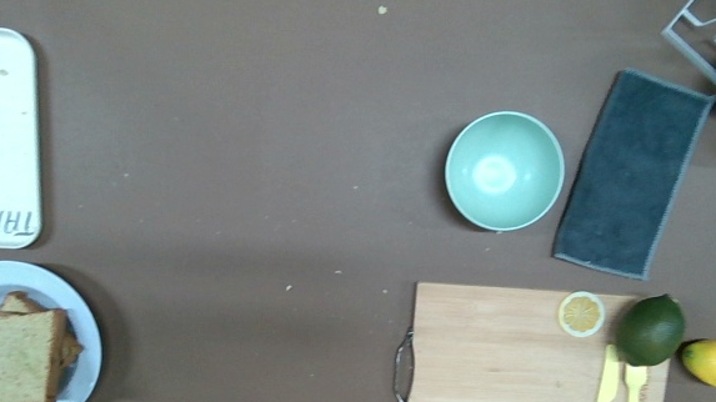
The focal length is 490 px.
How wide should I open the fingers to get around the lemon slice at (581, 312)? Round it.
about 0.06 m
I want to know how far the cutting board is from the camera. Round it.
about 0.61 m
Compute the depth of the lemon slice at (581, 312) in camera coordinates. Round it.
about 0.60 m
